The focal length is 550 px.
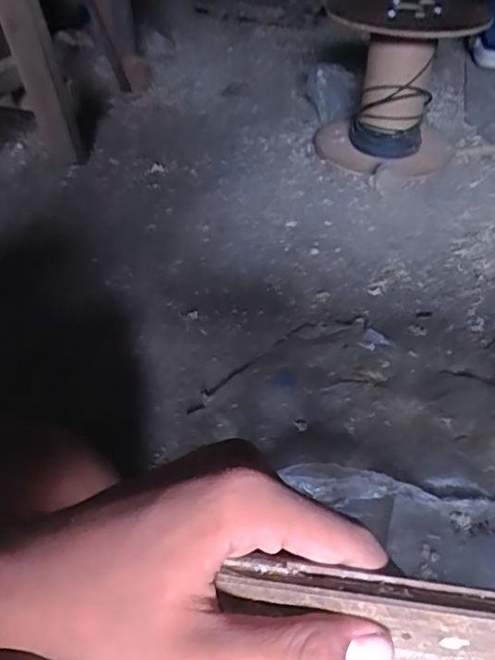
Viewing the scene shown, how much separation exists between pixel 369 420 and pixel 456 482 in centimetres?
12.2

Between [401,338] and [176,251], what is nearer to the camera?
[401,338]

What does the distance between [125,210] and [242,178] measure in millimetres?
232

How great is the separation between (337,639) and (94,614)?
0.08 meters

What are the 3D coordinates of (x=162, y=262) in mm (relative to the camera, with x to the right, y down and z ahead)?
(-132, -103, 878)

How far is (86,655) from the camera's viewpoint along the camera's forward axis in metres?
0.17

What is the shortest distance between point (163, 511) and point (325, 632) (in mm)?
65

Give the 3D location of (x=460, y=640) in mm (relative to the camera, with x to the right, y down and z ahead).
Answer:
(70, 103, 172)

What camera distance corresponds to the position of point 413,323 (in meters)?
0.78

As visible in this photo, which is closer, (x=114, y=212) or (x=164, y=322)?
(x=164, y=322)

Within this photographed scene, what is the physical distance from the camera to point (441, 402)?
0.67 m

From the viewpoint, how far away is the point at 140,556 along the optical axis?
0.560 feet

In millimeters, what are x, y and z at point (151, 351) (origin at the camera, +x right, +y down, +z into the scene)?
(-129, 30, 747)

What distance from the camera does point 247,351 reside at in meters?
0.74

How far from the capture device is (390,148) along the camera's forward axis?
3.599 feet

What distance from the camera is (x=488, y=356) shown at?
28.12 inches

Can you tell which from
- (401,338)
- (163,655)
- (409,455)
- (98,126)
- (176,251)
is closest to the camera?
(163,655)

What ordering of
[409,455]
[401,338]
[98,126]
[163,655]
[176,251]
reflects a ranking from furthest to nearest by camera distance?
[98,126], [176,251], [401,338], [409,455], [163,655]

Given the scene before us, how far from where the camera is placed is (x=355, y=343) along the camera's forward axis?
74.1 centimetres

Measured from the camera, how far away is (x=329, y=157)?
3.641 feet

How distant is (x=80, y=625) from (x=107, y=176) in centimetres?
95.6

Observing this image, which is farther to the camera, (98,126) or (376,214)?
(98,126)

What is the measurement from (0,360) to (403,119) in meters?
0.82
